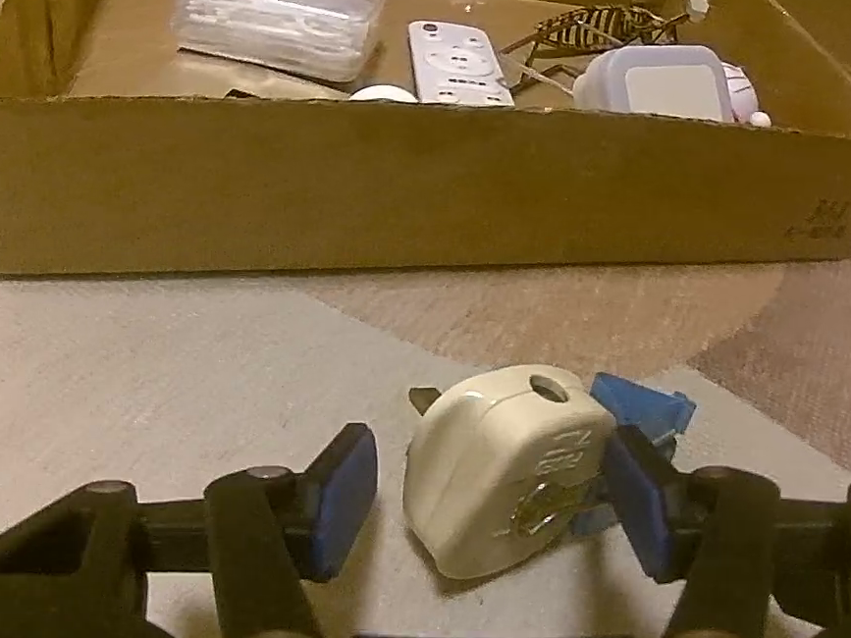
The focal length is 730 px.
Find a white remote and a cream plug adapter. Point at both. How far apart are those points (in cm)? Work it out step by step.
White remote: at (460, 63), depth ≈ 30.8 cm
Cream plug adapter: at (509, 475), depth ≈ 13.8 cm
Offset in the image plane ≈ 12.8 cm
Depth offset = 30.8 - 13.8 = 17.0 cm
Distance = √(offset in the image plane² + depth offset²) = √(12.8² + 17.0²) = 21.3 cm
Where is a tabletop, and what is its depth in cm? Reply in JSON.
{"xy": [24, 387], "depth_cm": 17.1}
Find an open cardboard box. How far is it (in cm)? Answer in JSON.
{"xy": [416, 200], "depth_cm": 21.2}
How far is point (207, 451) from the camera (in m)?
0.176
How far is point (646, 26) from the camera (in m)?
0.377
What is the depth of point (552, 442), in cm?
13.9
